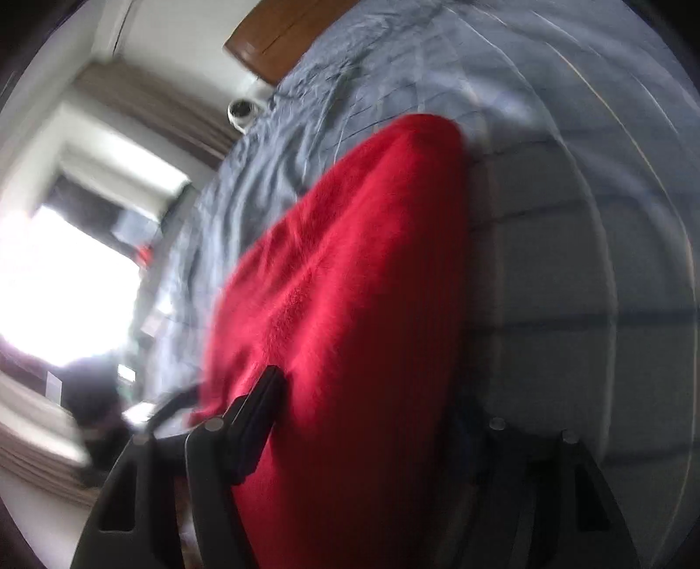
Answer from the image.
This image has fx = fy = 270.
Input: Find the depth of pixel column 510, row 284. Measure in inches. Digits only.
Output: 3.5
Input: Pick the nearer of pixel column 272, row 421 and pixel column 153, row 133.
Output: pixel column 272, row 421
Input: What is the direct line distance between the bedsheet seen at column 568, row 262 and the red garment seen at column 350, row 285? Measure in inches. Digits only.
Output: 3.3
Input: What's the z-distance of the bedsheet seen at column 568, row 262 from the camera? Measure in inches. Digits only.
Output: 2.9
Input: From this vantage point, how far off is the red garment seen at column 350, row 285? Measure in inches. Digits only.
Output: 3.8
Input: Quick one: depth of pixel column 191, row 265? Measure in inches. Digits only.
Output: 18.1
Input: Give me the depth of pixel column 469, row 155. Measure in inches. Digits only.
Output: 4.8
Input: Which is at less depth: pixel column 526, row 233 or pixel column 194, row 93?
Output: pixel column 526, row 233
